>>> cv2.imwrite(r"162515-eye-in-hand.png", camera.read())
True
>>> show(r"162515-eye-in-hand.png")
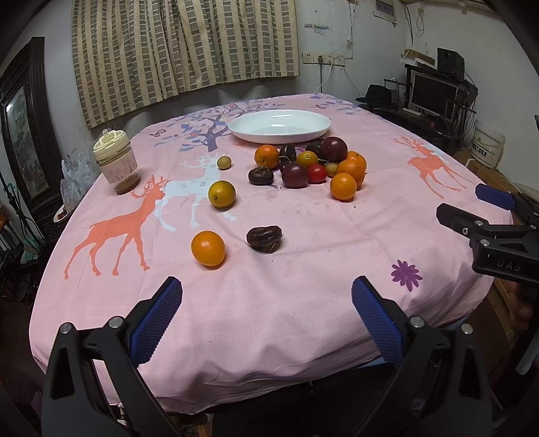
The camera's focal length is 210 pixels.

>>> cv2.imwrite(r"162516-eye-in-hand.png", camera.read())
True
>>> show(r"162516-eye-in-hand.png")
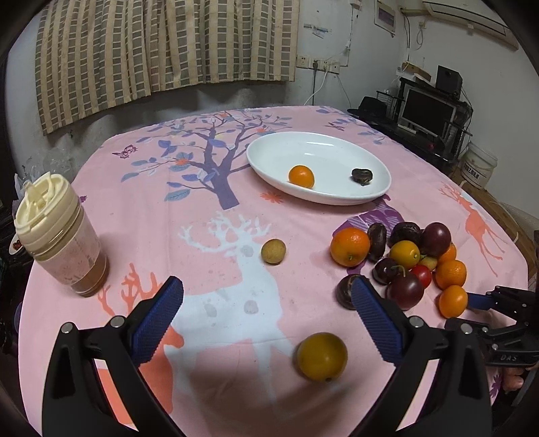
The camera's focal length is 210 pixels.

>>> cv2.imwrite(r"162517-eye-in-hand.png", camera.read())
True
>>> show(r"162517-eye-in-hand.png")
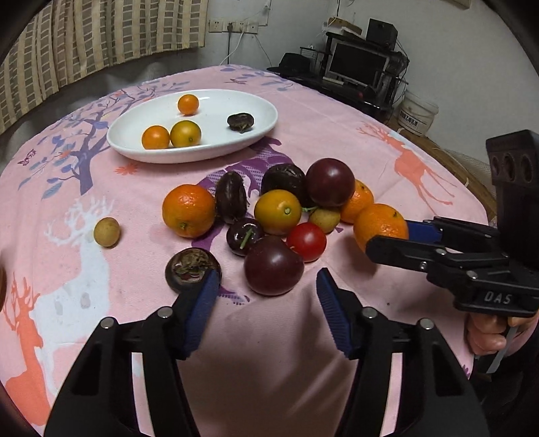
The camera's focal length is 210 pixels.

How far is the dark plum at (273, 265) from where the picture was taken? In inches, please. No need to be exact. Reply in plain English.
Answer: Estimated at 5 inches.
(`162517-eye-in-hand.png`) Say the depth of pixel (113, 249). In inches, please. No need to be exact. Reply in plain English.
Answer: Close to 6 inches.
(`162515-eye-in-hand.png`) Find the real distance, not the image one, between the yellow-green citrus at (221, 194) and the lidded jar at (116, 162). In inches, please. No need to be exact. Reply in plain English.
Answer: Looks like 10 inches.
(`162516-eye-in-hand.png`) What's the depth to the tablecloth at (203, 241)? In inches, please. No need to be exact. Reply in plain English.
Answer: Its depth is about 9 inches.
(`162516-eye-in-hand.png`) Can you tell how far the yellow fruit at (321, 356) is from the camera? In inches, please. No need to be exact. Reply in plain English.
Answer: Maybe 5 inches.
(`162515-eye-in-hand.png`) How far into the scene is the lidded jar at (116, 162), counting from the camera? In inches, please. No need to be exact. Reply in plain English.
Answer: That's 12 inches.
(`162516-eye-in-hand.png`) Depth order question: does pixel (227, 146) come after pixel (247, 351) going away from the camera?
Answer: Yes
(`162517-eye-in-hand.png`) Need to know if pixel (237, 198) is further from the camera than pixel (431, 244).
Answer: Yes
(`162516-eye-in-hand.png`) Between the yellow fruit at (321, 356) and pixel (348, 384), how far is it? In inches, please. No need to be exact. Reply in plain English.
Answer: Around 2 inches.
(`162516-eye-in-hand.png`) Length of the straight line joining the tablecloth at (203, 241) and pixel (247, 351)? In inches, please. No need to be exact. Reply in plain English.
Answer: Approximately 5 inches.
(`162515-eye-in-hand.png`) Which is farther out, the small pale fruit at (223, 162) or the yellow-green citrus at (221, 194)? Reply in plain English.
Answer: I'd go with the small pale fruit.
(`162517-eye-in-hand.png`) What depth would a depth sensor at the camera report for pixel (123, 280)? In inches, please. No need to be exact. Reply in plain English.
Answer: I'd estimate 5 inches.
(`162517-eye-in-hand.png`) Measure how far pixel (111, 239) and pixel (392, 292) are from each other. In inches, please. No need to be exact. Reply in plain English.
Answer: Estimated: 9 inches.
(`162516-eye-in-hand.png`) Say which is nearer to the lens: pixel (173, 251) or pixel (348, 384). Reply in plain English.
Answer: Pixel (348, 384) is in front.
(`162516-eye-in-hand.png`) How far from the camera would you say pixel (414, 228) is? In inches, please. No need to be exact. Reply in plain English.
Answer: Estimated at 8 inches.
